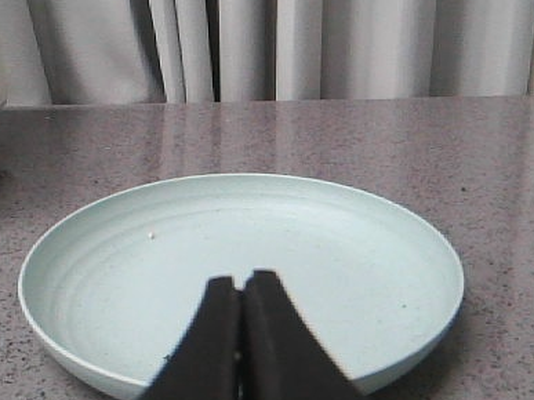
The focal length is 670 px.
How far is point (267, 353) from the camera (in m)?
0.086
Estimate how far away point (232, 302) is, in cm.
10.0
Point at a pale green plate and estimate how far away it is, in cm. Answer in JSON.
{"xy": [112, 282], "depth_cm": 33.4}
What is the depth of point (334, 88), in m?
0.715
